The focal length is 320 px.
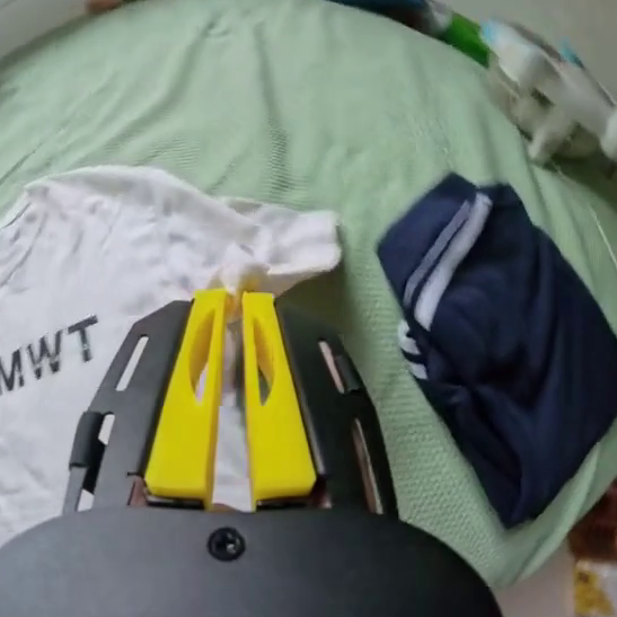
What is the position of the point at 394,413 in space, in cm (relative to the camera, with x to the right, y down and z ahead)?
(8.0, 9.3, 27.9)

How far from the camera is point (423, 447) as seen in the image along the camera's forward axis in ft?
0.904

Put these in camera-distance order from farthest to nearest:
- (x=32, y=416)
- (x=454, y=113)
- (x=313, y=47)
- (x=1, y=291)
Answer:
(x=313, y=47), (x=454, y=113), (x=1, y=291), (x=32, y=416)

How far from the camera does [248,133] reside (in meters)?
0.377

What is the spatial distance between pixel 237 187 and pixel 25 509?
430 millimetres

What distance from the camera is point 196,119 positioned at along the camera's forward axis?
15.39 inches

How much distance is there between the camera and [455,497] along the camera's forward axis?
261 millimetres

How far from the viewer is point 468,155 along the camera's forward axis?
15.10 inches

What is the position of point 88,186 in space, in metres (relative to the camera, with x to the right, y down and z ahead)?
(-0.277, -0.162, 0.324)

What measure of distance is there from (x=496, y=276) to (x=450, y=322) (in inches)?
3.36

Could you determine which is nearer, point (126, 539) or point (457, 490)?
point (126, 539)

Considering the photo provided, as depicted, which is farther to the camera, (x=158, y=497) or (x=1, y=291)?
(x=1, y=291)

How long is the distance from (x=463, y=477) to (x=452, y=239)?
22.2 cm

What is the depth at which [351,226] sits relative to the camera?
13.36 inches

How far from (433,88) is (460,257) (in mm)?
358

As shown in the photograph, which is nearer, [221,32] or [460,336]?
[460,336]

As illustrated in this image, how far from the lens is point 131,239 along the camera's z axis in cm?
29.7

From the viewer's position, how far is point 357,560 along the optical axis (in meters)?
0.045

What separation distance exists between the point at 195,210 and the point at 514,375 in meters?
0.342

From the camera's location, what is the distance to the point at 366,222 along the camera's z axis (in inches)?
13.49

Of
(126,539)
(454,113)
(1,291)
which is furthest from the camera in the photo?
(454,113)

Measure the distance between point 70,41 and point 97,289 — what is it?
965 millimetres

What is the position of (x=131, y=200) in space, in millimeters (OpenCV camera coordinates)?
(-199, -128, 313)
